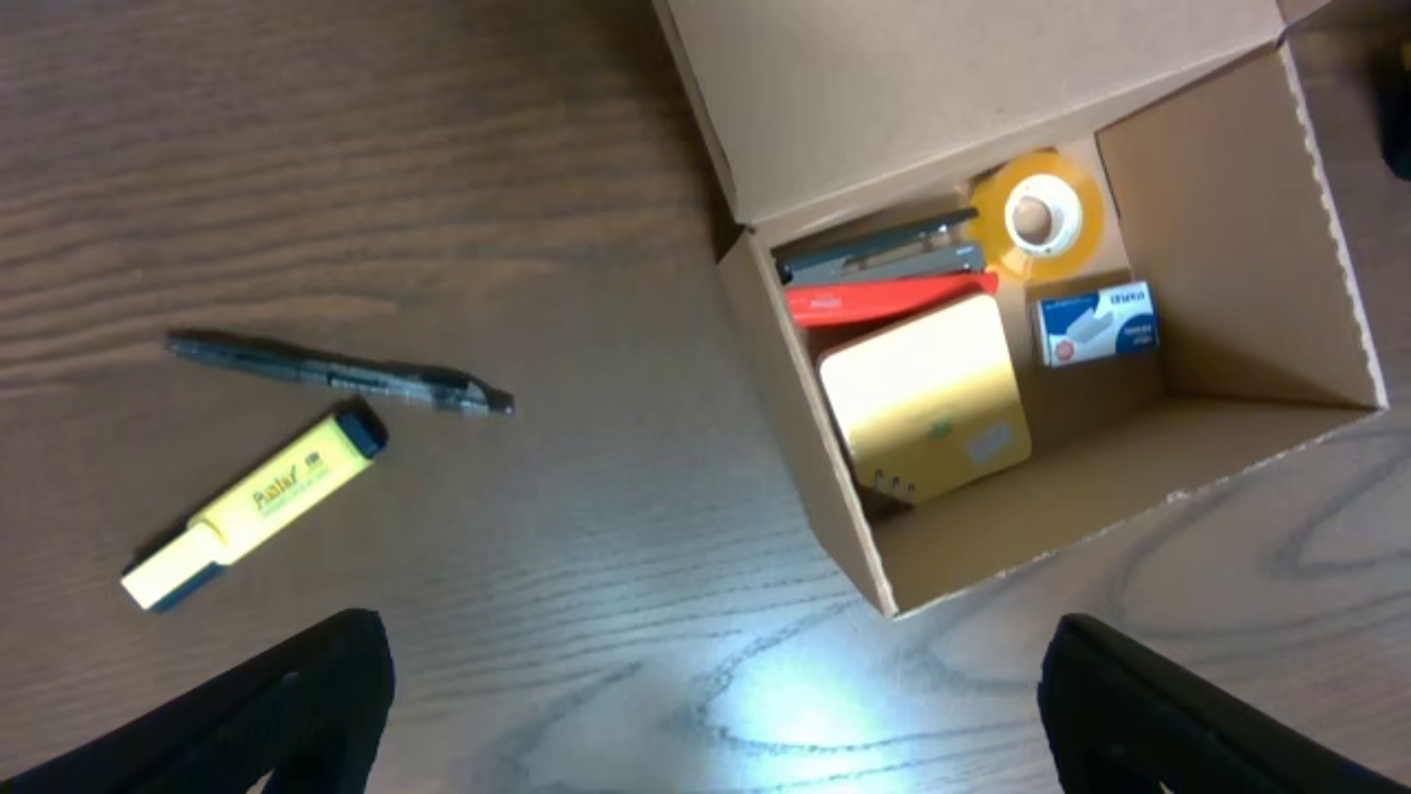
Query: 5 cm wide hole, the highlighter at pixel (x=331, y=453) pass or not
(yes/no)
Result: Yes
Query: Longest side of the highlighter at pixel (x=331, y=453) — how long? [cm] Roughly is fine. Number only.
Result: 12
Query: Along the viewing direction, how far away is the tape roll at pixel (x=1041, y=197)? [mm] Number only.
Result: 314
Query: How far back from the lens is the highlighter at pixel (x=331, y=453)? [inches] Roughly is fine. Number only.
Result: 12
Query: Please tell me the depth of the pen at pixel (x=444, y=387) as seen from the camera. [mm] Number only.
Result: 304
